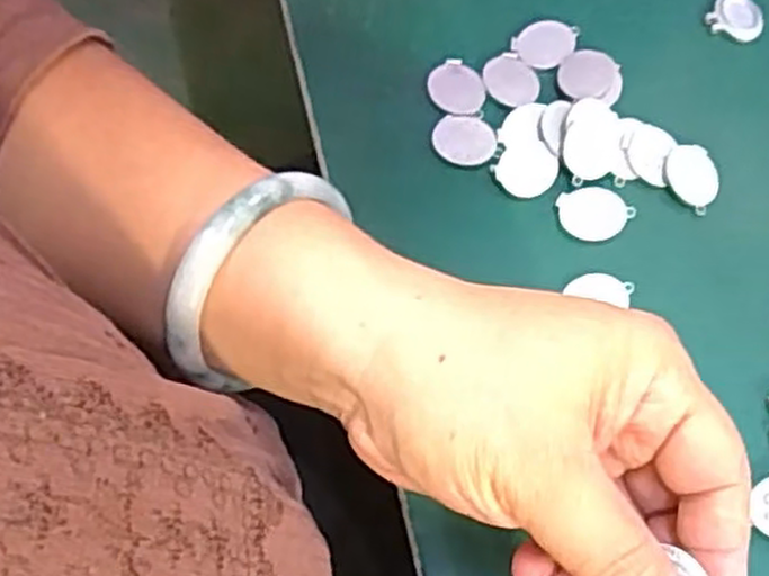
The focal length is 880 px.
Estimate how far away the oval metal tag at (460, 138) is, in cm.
34.4
